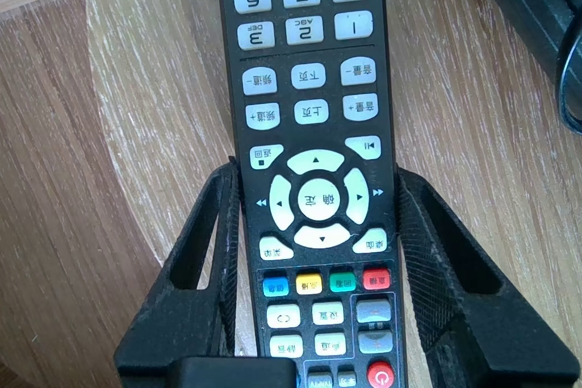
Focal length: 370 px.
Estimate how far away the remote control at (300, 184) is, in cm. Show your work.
Actual size: about 4.7 cm
Edges: (241, 188), (393, 178)
Size in pixels = sqrt((393 - 241)^2 + (188 - 178)^2) = 152 px
Distance = focal length * actual size / size in pixels = 370 * 4.7 / 152 = 11.4 cm
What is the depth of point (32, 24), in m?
0.22
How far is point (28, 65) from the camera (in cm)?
22.1
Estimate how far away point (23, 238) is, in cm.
23.5
